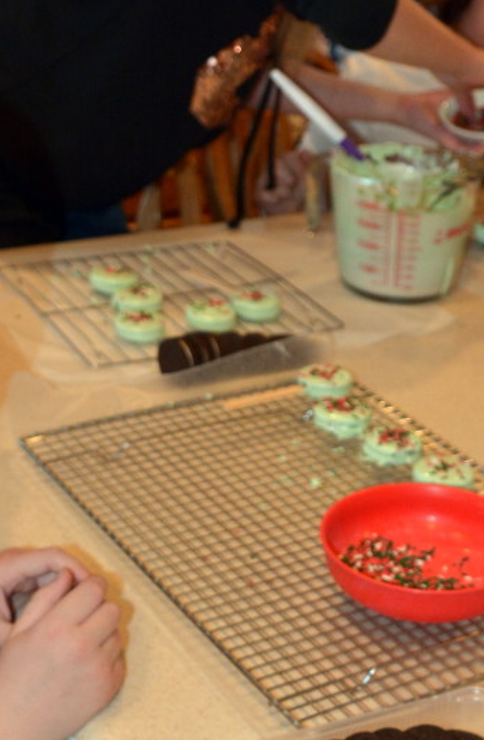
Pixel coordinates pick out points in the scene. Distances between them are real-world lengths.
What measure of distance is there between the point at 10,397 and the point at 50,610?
1.29ft

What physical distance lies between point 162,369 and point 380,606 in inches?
17.2

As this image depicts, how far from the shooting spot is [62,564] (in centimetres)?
94

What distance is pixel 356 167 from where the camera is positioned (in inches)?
59.6

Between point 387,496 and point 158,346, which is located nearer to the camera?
point 387,496

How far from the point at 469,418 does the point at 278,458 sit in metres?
0.20

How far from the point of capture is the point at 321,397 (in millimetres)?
1243

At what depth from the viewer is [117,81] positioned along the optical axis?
66.8 inches

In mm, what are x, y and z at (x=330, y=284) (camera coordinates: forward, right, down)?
(1544, 100, -96)

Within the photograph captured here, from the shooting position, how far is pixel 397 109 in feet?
6.13

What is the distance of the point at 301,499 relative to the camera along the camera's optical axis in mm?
1088

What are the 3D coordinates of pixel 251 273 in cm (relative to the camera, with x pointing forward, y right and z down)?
(155, 1, -11)

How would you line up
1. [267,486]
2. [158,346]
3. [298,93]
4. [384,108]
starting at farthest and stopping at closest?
[384,108], [298,93], [158,346], [267,486]

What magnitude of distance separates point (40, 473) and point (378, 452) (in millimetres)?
283

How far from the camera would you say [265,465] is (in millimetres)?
1137

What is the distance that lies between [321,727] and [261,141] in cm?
150

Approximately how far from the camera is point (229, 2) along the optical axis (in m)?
1.68

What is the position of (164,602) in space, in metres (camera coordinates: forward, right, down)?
(0.95, -0.05, 0.16)

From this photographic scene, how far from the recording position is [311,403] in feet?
4.10

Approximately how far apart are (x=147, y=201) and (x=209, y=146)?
17 centimetres

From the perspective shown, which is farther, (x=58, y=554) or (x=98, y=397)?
(x=98, y=397)

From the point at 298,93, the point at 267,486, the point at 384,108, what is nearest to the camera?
the point at 267,486

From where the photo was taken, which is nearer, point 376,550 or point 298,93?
point 376,550
